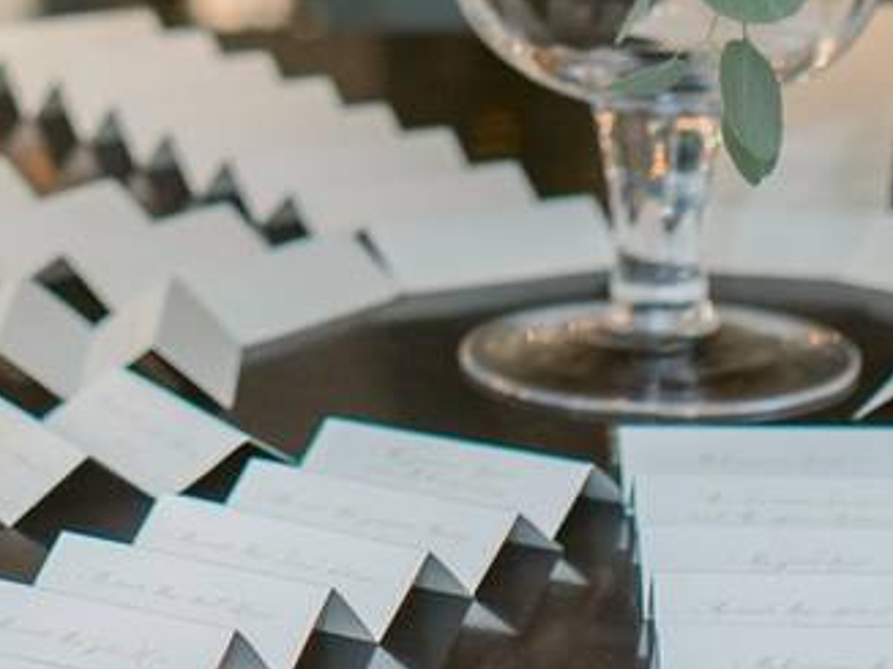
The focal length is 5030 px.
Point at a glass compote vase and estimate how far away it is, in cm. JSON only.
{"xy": [645, 140], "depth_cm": 165.5}
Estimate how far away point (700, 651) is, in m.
1.359
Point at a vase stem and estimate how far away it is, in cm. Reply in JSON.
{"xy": [659, 219], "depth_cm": 167.5}
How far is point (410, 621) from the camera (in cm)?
140.5
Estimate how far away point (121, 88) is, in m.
1.968
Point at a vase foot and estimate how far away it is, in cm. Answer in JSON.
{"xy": [659, 372], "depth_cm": 163.6}
